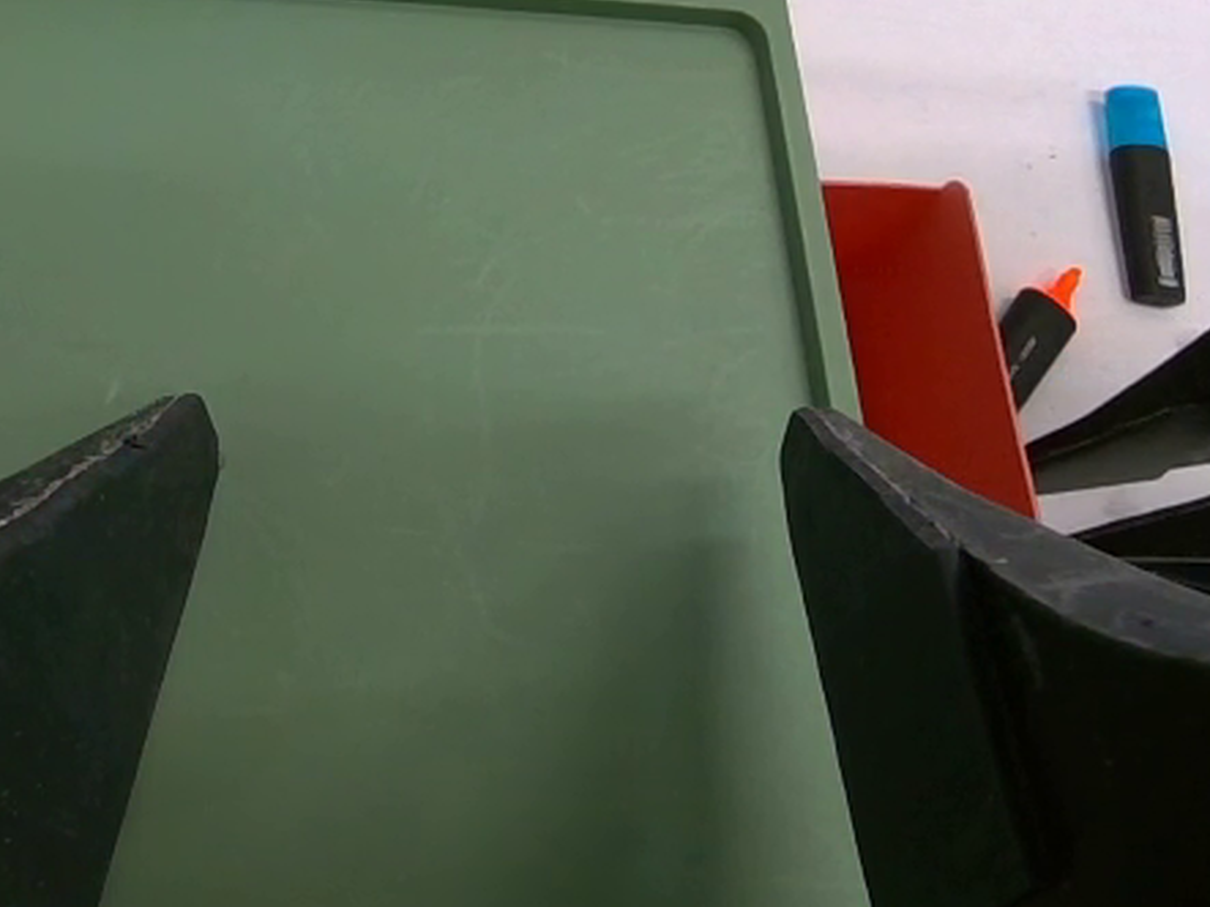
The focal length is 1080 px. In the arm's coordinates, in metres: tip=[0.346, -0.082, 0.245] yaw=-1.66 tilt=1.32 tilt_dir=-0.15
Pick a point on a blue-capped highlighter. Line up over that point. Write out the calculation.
Blue-capped highlighter: pixel (1143, 189)
Spot straight below the gripper: (475, 455)
Gap right in the image ≈ 0.333 m
Gap up in the image ≈ 0.199 m
Image right, in the arm's axes = (cos(yaw), sin(yaw)) = (cos(-1.66), sin(-1.66)) = (-0.089, -0.996)
Image up, in the arm's axes = (-sin(yaw), cos(yaw)) = (0.996, -0.089)
Move = gap right × image right + gap up × image up = 0.333 × (-0.089, -0.996) + 0.199 × (0.996, -0.089) = (0.169, -0.349) m
Target = tip + move = (0.346, -0.082) + (0.169, -0.349) = (0.515, -0.431) m
Length of the move = √(0.169² + (-0.349)²) = 0.388 m
Lined up before moving (within 0.02 m)? 0.388 ≥ 0.02, so no
